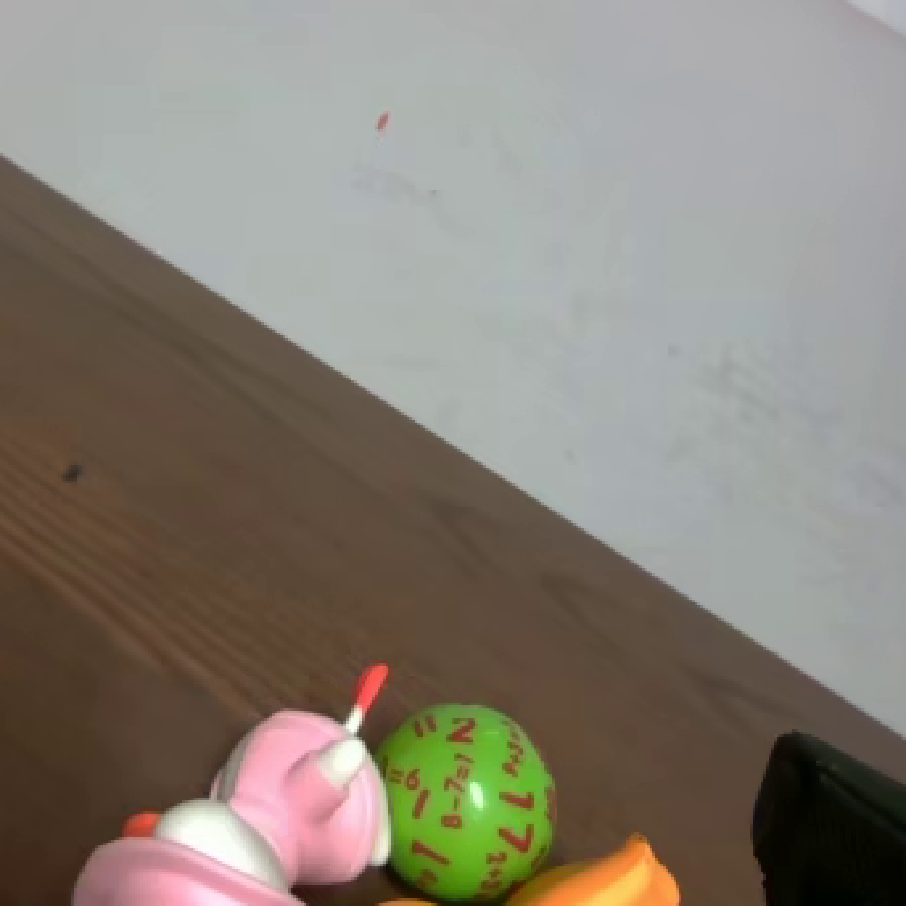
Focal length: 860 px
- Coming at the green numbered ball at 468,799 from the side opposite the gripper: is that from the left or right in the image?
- Right.
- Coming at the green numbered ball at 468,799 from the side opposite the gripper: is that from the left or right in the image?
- Right.
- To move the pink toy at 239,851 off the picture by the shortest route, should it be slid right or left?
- Left.
